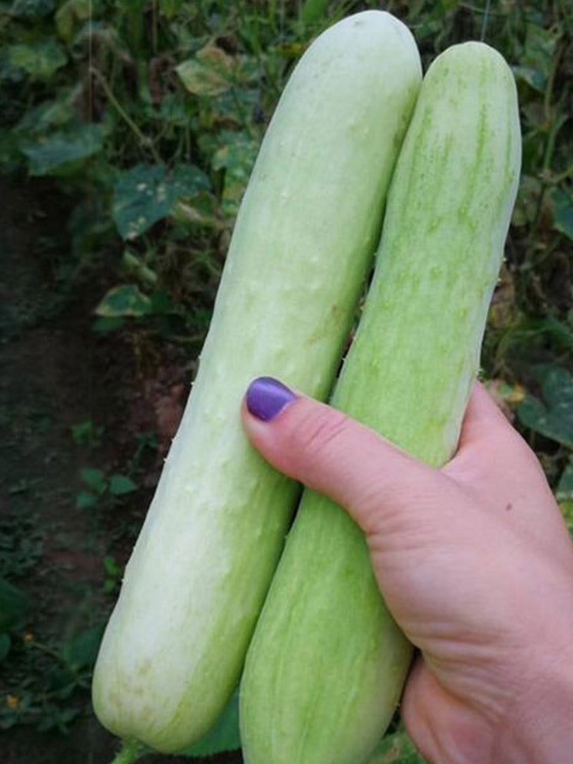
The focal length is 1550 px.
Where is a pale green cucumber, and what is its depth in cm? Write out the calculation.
Pixel: (243, 343)
Endpoints: (141, 739), (377, 11)
Span in pixels = √((377 − 141)² + (739 − 11)²) = 765 px
Physical span ≈ 29.7 cm
Distance from the camera = focal length × physical span / span in pixels = 1550 × 29.7 / 765 = 60.2 cm
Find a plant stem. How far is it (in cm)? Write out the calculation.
Pixel: (126, 116)
Endpoints: (91, 67), (160, 163)
Span in pixels = √((160 − 91)² + (163 − 67)²) = 118 px
Physical span ≈ 8.5 cm
Distance from the camera = focal length × physical span / span in pixels = 1550 × 8.5 / 118 = 111.7 cm
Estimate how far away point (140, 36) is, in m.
1.15
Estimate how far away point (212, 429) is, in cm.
59.6
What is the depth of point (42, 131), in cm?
123.3
